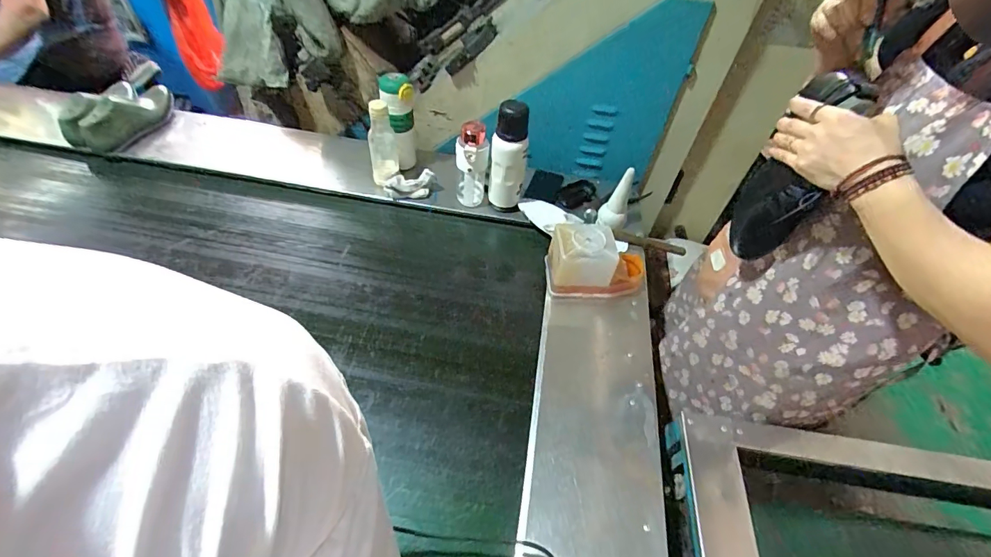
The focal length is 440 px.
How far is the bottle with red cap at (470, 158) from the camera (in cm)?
99.7
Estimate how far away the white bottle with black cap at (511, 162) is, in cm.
96.5
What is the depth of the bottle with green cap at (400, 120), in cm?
104.6
